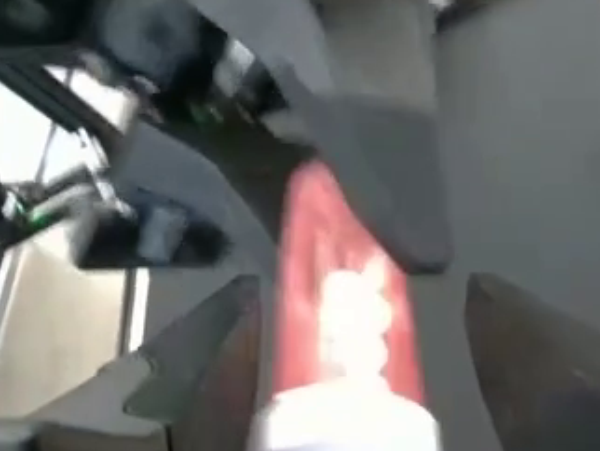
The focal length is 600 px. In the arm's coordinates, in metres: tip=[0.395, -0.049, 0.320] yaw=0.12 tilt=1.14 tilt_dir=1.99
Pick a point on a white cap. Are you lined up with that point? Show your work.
White cap: at (345, 437)
Going straight down, the gripper lands at: (363, 296)
Gap right in the image ≈ -0.003 m
Gap up in the image ≈ -0.025 m
Image right, in the arm's axes = (cos(yaw), sin(yaw)) = (cos(0.12), sin(0.12)) = (0.993, 0.120)
Image up, in the arm's axes = (-sin(yaw), cos(yaw)) = (-0.120, 0.993)
Move = gap right × image right + gap up × image up = -0.003 × (0.993, 0.120) + (-0.025) × (-0.120, 0.993) = (0.000, -0.025) m
Target = tip + move = (0.395, -0.049) + (0.000, -0.025) = (0.395, -0.074) m
Distance to move = √(0.000² + (-0.025)²) = 0.025 m
Lined up (within 0.02 m)? 0.025 ≥ 0.02, so no
